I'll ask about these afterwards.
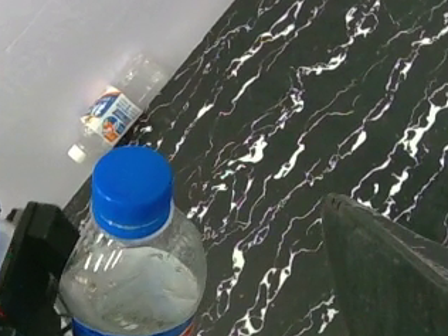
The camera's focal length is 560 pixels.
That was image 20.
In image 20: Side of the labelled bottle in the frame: left.
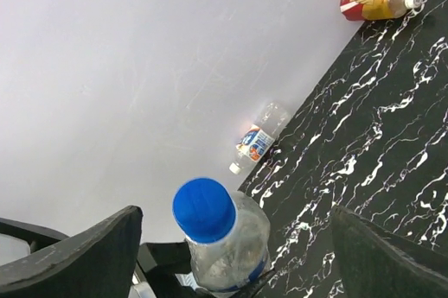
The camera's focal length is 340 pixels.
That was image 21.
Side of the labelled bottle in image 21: right.
